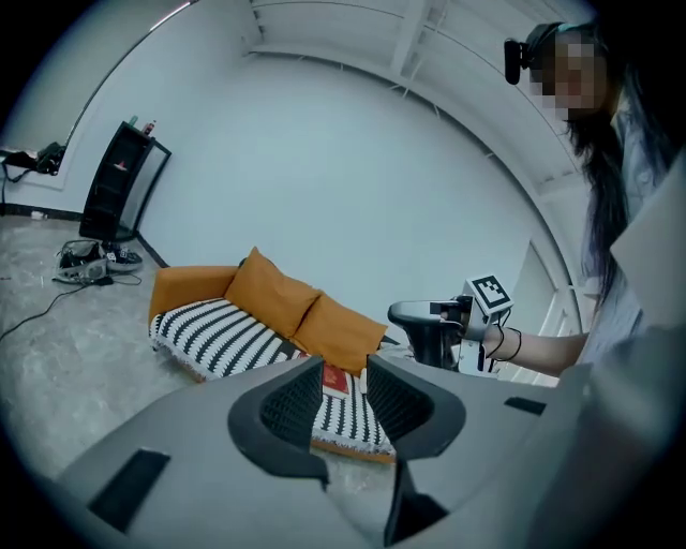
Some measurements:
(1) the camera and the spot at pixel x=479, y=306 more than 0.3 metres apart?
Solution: No.
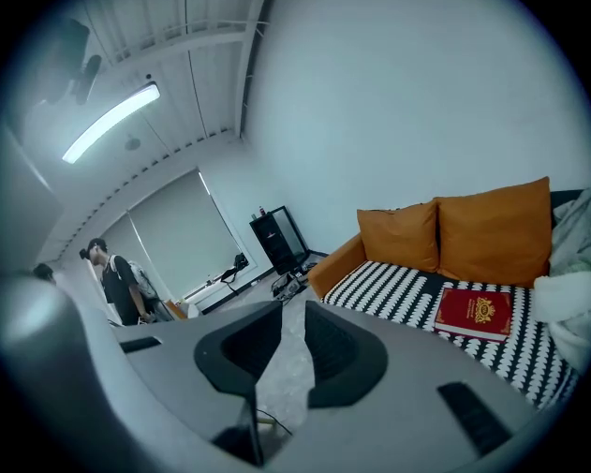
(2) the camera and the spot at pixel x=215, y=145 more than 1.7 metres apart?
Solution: Yes.
